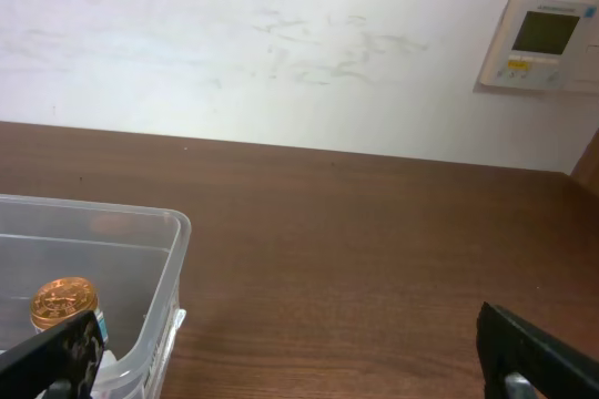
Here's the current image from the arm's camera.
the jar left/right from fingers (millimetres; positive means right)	-139
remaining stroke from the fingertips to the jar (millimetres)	112
